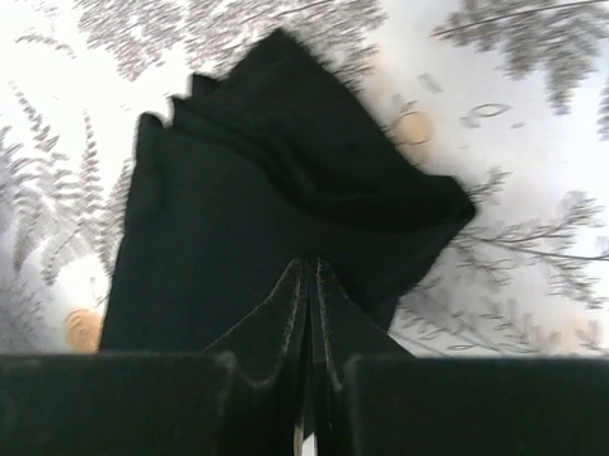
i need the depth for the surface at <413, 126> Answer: Roughly 147 millimeters.
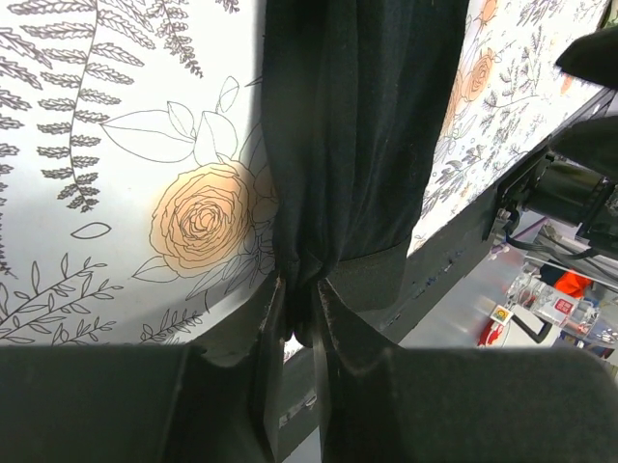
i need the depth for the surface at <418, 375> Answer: Roughly 32 millimeters.
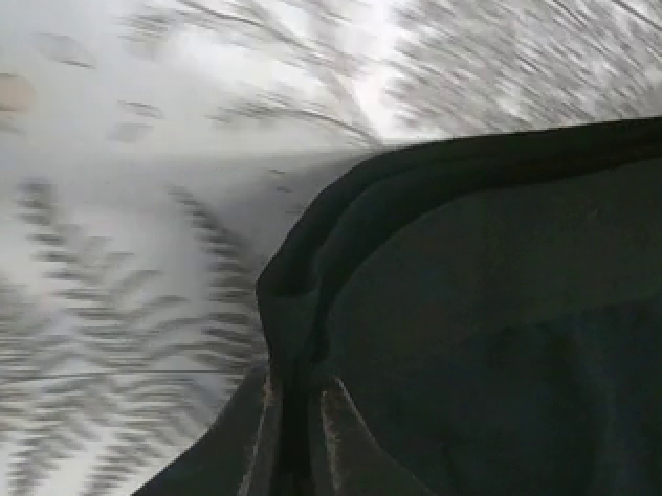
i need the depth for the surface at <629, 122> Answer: Roughly 201 millimeters.
